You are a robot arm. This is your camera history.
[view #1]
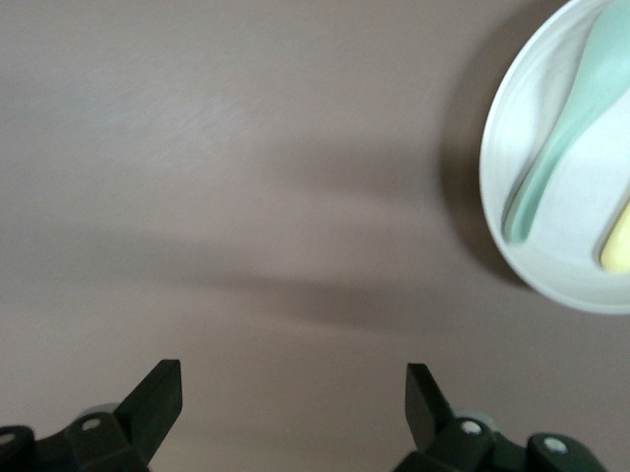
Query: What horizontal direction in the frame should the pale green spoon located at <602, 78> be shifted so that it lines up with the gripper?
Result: left
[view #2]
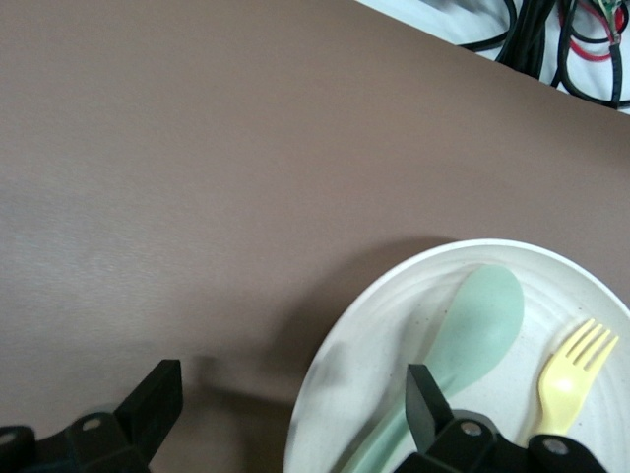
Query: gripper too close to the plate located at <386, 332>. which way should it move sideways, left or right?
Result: left
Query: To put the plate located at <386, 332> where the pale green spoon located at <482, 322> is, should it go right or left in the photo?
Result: right
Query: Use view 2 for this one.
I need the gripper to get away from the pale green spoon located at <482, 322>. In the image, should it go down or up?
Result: down
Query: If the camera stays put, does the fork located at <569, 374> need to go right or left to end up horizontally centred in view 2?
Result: left
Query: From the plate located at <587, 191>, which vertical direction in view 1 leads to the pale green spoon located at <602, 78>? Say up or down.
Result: up
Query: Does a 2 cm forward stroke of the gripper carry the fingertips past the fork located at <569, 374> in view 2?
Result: no
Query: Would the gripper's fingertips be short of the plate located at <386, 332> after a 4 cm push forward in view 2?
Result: no
